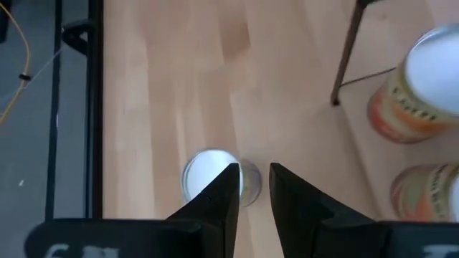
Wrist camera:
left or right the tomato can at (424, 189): right
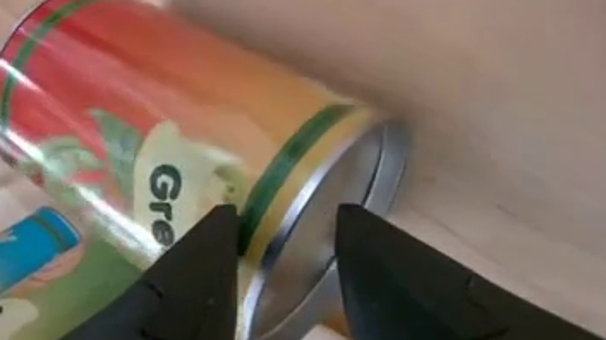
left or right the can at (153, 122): left
